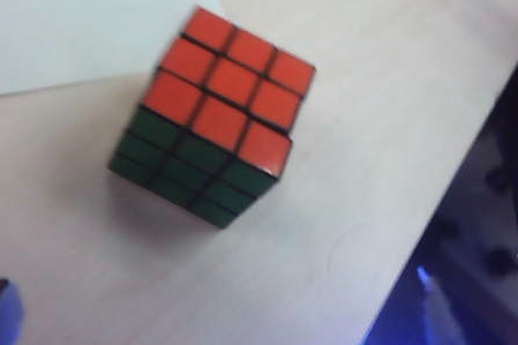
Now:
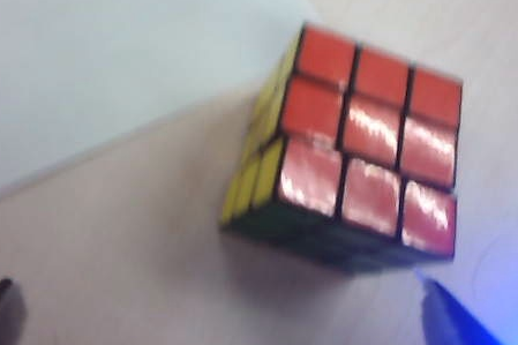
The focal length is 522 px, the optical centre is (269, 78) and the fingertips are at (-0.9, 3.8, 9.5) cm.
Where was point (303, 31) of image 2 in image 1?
[197, 12]
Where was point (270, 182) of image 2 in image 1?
[142, 100]
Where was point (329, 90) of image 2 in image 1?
[206, 51]
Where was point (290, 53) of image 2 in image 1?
[184, 24]
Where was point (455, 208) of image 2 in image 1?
[288, 146]
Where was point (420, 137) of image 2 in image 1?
[270, 95]
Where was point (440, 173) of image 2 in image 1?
[280, 120]
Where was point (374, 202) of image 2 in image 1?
[221, 126]
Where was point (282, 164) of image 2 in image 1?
[153, 86]
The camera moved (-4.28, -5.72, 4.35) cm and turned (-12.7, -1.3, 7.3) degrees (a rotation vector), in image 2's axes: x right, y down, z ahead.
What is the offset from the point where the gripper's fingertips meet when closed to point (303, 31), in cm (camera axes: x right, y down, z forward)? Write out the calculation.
Same point in image 1: (197, 12)
Lens distortion: small
Corrected for the turn = (197, 12) rotated by (12.7, 1.3, -7.3) degrees = (190, -101)
Shift in y = -101 - 31 = -132 px
Pixels from centre = -101 - 78 = -179 px
Depth = (focal length × move down - pixels from centre × move ahead) / shift = (522 × (-5.72) - (-179) × 4.35) / (-132) = (-2985.84 - (-778.65)) / (-132) = -2207.19 / (-132) = 16.7 cm
Right of the camera = (x - centre x) × depth / focal length = (303 - 269) × 16.7 / 522 = 1.1 cm
Down from the camera = (y - centre y) × depth / focal length = (31 - 78) × 16.7 / 522 = -1.5 cm
Offset = (right, down, depth) - fingertips = (1.1, -1.5, 16.7) - (-0.9, 3.8, 9.5) = (2.0, -5.3, 7.2) cm
Between the fingers? no
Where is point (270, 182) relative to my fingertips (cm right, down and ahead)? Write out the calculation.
Same point in image 1: (142, 100)
Lens distortion: small
Corrected for the turn = (142, 100) rotated by (12.7, 1.3, -7.3) degrees = (149, -1)
Shift in y = -1 - 182 = -183 px
Pixels from centre = -1 - 78 = -79 px
Depth = (focal length × move down - pixels from centre × move ahead) / shift = (522 × (-5.72) - (-79) × 4.35) / (-183) = (-2985.84 - (-343.65)) / (-183) = -2642.19 / (-183) = 14.4 cm
Right of the camera = (x - centre x) × depth / focal length = (270 - 269) × 14.4 / 522 = 0.0 cm
Down from the camera = (y - centre y) × depth / focal length = (182 - 78) × 14.4 / 522 = 2.9 cm
Offset = (right, down, depth) - fingertips = (0.0, 2.9, 14.4) - (-0.9, 3.8, 9.5) = (0.9, -0.9, 4.9) cm
Between the fingers? no
